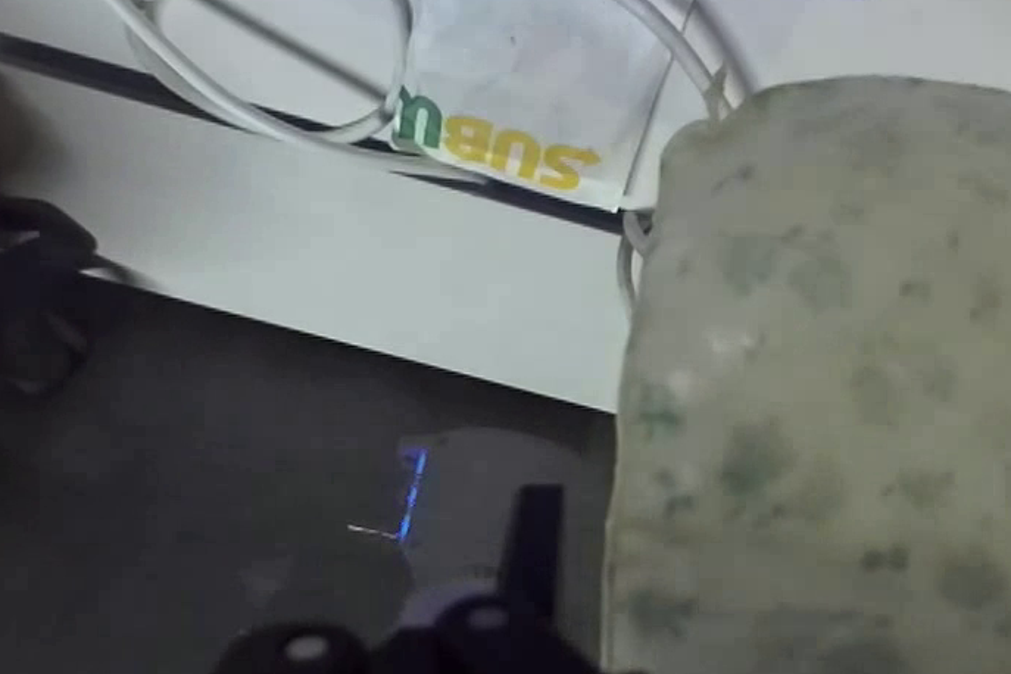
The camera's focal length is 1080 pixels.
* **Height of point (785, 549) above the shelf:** 34.0 cm
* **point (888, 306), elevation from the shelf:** 28.9 cm
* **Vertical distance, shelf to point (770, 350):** 30.3 cm
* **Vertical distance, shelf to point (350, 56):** 0.0 cm
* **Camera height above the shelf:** 44.6 cm
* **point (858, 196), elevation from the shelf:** 26.5 cm
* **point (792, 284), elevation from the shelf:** 28.9 cm
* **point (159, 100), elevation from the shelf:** 0.0 cm
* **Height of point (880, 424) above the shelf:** 31.4 cm
